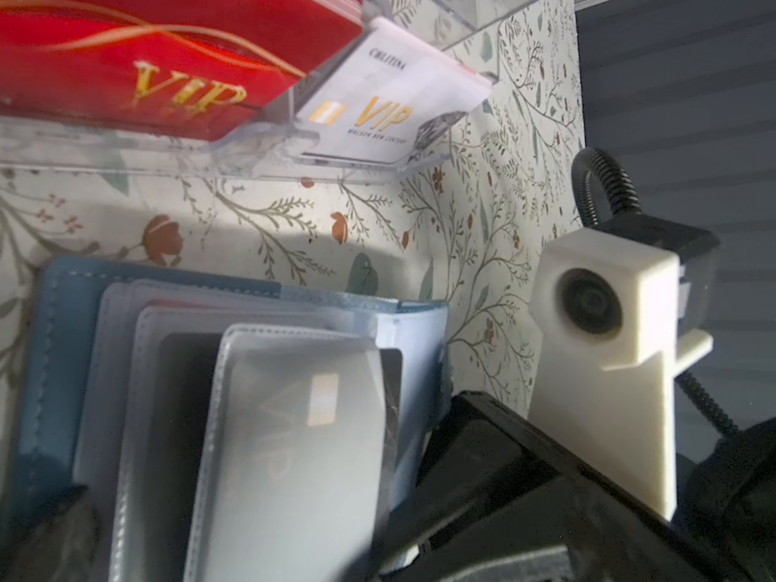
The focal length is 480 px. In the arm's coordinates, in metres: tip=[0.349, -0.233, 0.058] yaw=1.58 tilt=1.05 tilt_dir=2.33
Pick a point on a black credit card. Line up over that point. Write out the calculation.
Black credit card: at (303, 432)
Spot straight below the gripper: (267, 498)
Offset right in the image ≈ 0.008 m
Offset up in the image ≈ 0.012 m
Image right, in the arm's axes = (cos(yaw), sin(yaw)) = (cos(1.58), sin(1.58)) = (-0.009, 1.000)
Image up, in the arm's axes = (-sin(yaw), cos(yaw)) = (-1.000, -0.009)
Move = offset right · image right + offset up · image up = 0.008 · (-0.009, 1.000) + 0.012 · (-1.000, -0.009) = (-0.012, 0.008) m
Goal = tip + move = (0.349, -0.233) + (-0.012, 0.008) = (0.337, -0.225) m
Length of the move = √((-0.012)² + 0.008²) = 0.014 m
Lined up before the move (within 0.02 m)? 0.014 < 0.02, so yes
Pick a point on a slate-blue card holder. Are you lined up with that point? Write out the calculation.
Slate-blue card holder: at (49, 374)
Spot straight below the gripper: (267, 498)
Offset right in the image ≈ -0.036 m
Offset up in the image ≈ 0.025 m
Image right, in the arm's axes = (cos(yaw), sin(yaw)) = (cos(1.58), sin(1.58)) = (-0.009, 1.000)
Image up, in the arm's axes = (-sin(yaw), cos(yaw)) = (-1.000, -0.009)
Move = offset right · image right + offset up · image up = -0.036 · (-0.009, 1.000) + 0.025 · (-1.000, -0.009) = (-0.025, -0.036) m
Goal = tip + move = (0.349, -0.233) + (-0.025, -0.036) = (0.324, -0.269) m
Length of the move = √((-0.025)² + (-0.036)²) = 0.044 m
Lined up (within 0.02 m)? 0.044 ≥ 0.02, so no
